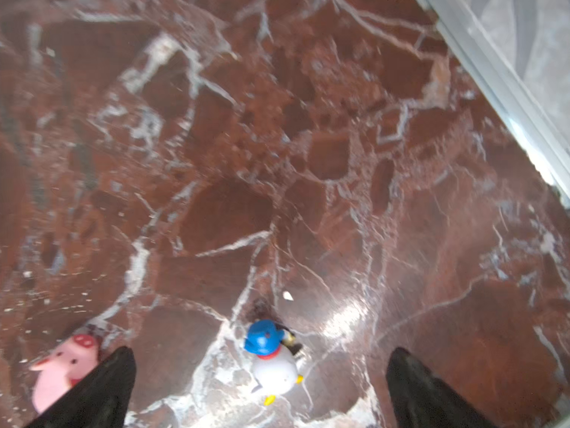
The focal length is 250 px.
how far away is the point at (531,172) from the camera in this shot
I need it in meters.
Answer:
Around 0.208 m.
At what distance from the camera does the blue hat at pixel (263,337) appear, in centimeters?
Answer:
Around 16.8 cm.
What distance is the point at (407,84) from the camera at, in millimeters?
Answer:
Around 201 mm.
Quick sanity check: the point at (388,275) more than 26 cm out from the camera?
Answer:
Nope.
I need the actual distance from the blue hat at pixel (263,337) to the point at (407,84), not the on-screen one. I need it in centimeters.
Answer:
Around 19.9 cm.
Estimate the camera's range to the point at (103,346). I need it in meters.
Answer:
Around 0.178 m.
